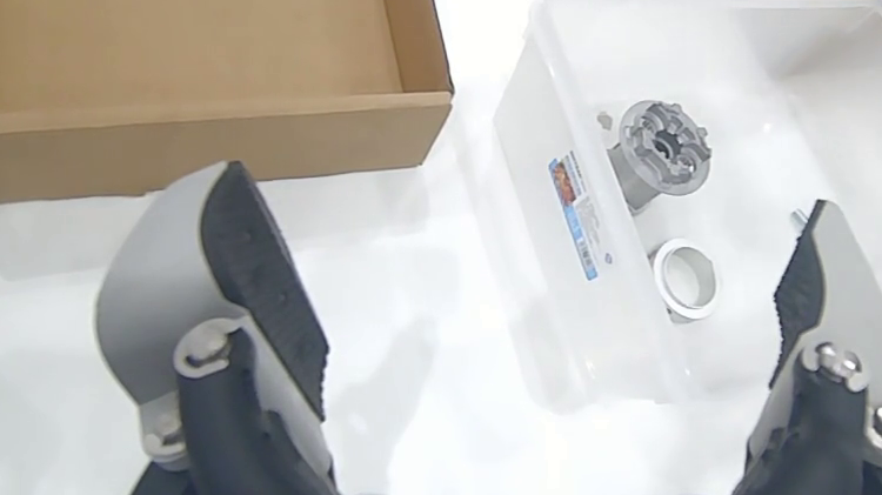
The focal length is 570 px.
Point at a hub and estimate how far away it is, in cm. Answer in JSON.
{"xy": [662, 149], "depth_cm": 30.8}
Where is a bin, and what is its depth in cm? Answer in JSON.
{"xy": [706, 7], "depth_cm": 31.5}
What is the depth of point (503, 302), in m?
0.30
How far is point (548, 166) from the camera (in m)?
0.29
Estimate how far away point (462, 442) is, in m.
0.27
